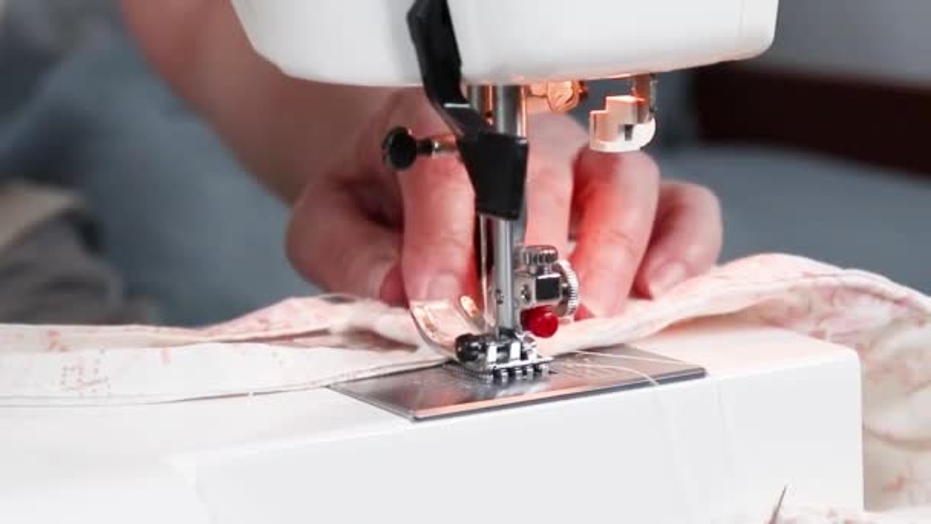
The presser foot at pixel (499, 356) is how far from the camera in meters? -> 0.587
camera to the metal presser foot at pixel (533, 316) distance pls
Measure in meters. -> 0.592
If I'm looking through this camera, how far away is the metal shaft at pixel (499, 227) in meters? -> 0.585
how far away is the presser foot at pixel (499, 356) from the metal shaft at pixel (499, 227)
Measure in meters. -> 0.029
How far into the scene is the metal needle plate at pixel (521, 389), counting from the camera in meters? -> 0.574
